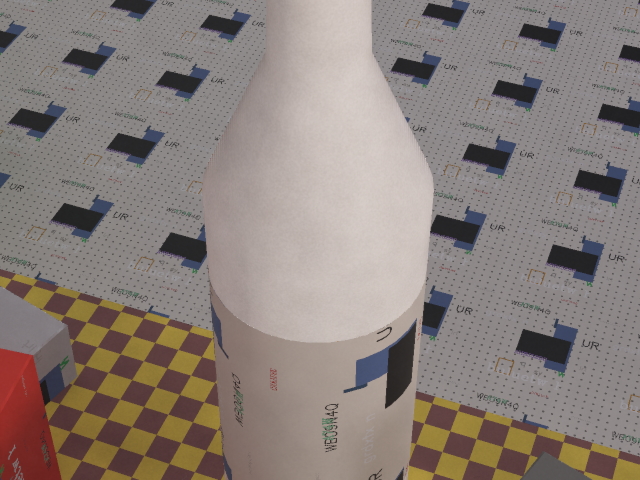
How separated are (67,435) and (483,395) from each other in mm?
1267

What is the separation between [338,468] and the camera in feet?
1.530

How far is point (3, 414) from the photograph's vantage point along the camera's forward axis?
1.551 feet

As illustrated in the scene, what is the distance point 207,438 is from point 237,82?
5.799ft

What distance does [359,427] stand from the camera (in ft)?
1.486

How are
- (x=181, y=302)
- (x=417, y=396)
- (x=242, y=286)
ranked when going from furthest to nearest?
(x=181, y=302) > (x=417, y=396) > (x=242, y=286)

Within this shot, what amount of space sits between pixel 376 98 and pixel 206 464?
24.0 centimetres

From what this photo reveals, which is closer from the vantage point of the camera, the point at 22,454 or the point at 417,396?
the point at 22,454

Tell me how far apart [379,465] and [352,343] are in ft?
0.255

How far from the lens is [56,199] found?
6.802 feet

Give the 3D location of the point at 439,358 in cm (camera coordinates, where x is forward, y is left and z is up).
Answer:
(183.6, -17.2, -17.0)

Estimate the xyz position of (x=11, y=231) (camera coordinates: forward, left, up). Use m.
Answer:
(2.019, 0.488, 0.013)

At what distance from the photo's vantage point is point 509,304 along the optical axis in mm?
1912

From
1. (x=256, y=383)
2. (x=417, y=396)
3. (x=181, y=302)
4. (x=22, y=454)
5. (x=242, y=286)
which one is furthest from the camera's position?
(x=181, y=302)

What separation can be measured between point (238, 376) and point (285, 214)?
0.274ft

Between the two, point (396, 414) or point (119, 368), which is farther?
point (119, 368)

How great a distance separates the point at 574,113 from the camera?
2.240m

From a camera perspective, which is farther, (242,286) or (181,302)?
(181,302)

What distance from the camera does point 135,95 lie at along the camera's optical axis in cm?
227.0

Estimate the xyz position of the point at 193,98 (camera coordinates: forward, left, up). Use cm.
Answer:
(226.5, 22.5, 25.1)

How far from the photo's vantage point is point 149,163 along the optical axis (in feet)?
7.015

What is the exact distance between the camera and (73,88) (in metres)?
2.284

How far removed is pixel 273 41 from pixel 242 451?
0.175m
